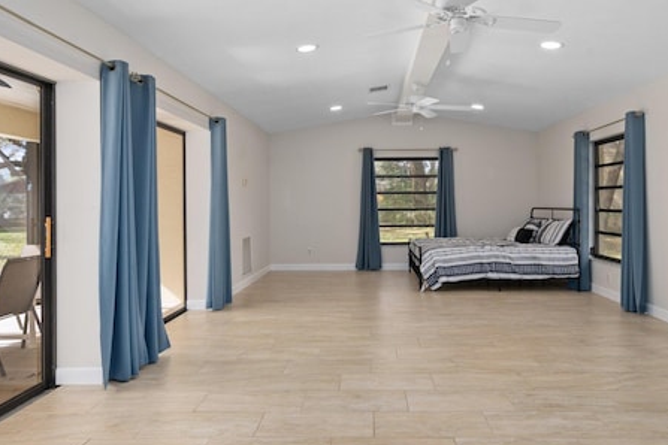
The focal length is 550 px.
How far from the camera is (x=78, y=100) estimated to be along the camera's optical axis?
356 centimetres

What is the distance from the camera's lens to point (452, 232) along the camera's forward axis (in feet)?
30.7

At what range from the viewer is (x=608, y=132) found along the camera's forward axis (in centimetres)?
645

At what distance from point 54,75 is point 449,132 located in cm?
719

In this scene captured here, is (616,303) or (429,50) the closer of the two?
(429,50)

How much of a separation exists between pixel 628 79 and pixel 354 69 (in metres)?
2.86

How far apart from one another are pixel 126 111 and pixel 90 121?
23 centimetres

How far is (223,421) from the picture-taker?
9.61 ft

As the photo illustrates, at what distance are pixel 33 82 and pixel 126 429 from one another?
2124 mm

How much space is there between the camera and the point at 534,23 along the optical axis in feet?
11.3

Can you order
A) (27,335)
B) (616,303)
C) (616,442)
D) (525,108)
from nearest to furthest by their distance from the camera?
(616,442) → (27,335) → (616,303) → (525,108)

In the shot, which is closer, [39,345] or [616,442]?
[616,442]

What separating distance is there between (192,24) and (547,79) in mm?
4017

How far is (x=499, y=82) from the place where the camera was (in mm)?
6612

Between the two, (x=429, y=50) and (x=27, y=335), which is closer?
(x=27, y=335)

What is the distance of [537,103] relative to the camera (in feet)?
24.0

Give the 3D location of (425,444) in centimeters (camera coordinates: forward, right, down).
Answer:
(257, 43, 104)

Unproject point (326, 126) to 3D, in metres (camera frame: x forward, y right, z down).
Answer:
(9.68, -0.12, -1.68)

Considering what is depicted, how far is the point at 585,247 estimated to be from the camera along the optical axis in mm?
7092

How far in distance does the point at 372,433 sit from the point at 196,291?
151 inches

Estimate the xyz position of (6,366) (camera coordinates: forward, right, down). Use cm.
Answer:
(337, -192, 85)

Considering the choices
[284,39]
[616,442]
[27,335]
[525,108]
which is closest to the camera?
[616,442]

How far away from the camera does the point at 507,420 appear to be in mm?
2828
